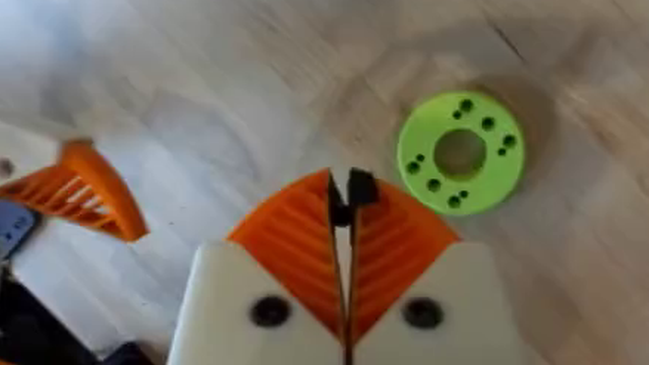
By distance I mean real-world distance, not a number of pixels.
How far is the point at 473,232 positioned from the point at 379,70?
0.145 meters

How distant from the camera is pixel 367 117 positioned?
0.416 metres

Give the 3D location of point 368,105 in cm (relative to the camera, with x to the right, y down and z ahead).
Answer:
(3.4, -5.9, 41.4)

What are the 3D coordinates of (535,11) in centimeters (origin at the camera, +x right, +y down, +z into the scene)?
(15.1, -12.3, 38.2)

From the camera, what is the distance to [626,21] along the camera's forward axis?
1.226 ft

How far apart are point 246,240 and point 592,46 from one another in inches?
13.06

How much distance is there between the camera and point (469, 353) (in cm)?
11.3

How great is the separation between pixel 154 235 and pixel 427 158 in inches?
9.37

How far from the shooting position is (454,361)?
111mm

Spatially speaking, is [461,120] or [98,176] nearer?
[98,176]

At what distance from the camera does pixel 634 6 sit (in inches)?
14.61

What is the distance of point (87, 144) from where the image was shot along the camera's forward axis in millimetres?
282

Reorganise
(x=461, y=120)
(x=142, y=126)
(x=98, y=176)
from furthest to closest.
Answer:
(x=142, y=126), (x=461, y=120), (x=98, y=176)

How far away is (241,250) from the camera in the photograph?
0.478ft

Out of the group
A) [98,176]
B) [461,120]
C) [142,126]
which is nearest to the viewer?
[98,176]

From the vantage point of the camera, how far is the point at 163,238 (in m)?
0.461

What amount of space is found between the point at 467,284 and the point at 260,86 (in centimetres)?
32.1

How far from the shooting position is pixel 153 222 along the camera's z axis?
460mm

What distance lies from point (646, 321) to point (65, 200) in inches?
16.12

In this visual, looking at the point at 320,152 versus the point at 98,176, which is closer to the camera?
the point at 98,176

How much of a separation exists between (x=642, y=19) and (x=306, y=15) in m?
0.239

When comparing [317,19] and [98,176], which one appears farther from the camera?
[317,19]

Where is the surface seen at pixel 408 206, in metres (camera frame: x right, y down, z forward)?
(0.026, 0.007, 0.169)
